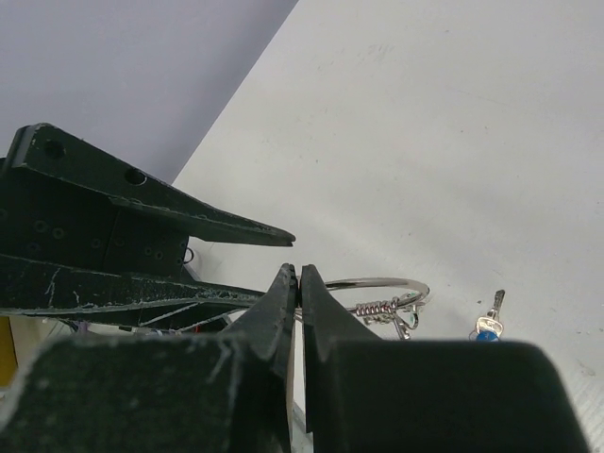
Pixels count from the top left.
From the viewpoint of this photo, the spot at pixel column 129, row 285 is 160mm away.
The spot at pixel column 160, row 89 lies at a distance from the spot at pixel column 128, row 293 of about 655mm.
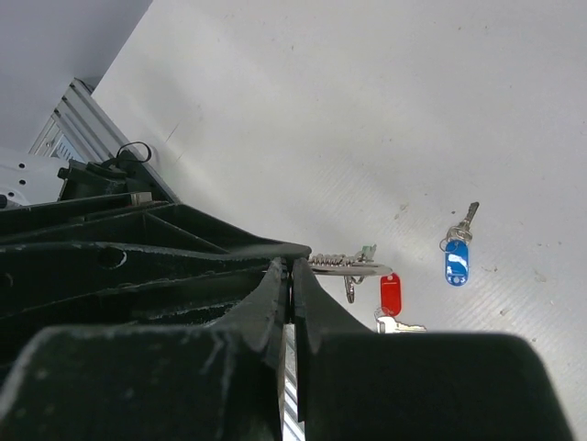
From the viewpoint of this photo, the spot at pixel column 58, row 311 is 129mm away.
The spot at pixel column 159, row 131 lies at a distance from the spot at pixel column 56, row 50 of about 254mm.
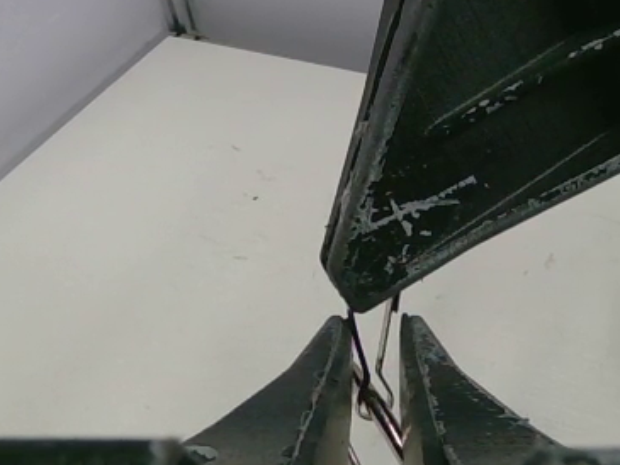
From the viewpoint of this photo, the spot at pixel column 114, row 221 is 639mm away.
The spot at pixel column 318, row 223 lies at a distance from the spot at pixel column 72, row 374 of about 235mm.
